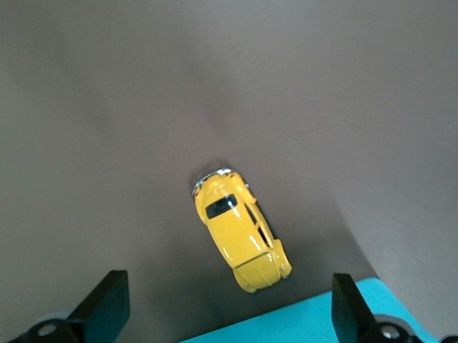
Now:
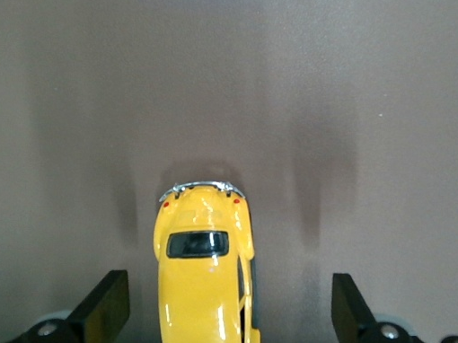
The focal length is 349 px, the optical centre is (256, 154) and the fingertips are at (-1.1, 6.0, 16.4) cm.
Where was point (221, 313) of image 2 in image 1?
[249, 234]
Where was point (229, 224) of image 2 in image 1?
[233, 189]
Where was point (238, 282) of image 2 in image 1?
[250, 216]
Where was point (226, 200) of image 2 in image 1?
[226, 178]
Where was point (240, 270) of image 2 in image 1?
[248, 210]
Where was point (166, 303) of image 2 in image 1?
[220, 242]
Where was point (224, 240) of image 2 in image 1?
[234, 198]
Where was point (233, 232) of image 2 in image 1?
[237, 192]
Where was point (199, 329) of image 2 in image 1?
[242, 246]
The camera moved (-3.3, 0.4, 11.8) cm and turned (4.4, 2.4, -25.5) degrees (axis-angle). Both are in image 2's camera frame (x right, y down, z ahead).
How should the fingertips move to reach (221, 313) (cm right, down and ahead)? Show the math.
Match in image 1: (249, 234)
Lens distortion: small
Without the rotation = (249, 234) rotated by (-4.4, -2.4, 25.5) degrees = (194, 248)
Parallax in y = 248 − 313 = -65 px
Pixels from centre = 248 − 154 = 94 px
Depth = (focal length × move down − pixels from centre × move ahead) / parallax = (349 × 0.4 − 94 × 11.8) / (-65) = (139.6 − 1109.2) / (-65) = -969.6 / (-65) = 14.9 cm
Right of the camera = (x − centre x) × depth / focal length = (221 − 256) × 14.9 / 349 = -1.5 cm
Down from the camera = (y − centre y) × depth / focal length = (313 − 154) × 14.9 / 349 = 6.8 cm
Offset = (right, down, depth) − fingertips = (-1.5, 6.8, 14.9) − (-1.1, 6.0, 16.4) = (-0.4, 0.8, -1.5) cm
Between the fingers? yes
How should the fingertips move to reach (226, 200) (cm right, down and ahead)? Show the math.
Match in image 1: (226, 178)
Lens distortion: small
Without the rotation = (226, 178) rotated by (-4.4, -2.4, 25.5) degrees = (198, 186)
Parallax in x = 198 − 226 = -28 px
Pixels from centre = 198 − 256 = -58 px
Depth = (focal length × move right − pixels from centre × move ahead) / parallax = (349 × (-3.3) − (-58) × 11.8) / (-28) = (-1151.7 − (-684.4)) / (-28) = -467.3 / (-28) = 16.7 cm
Right of the camera = (x − centre x) × depth / focal length = (226 − 256) × 16.7 / 349 = -1.4 cm
Down from the camera = (y − centre y) × depth / focal length = (200 − 154) × 16.7 / 349 = 2.2 cm
Offset = (right, down, depth) − fingertips = (-1.4, 2.2, 16.7) − (-1.1, 6.0, 16.4) = (-0.3, -3.8, 0.3) cm
Between the fingers? no
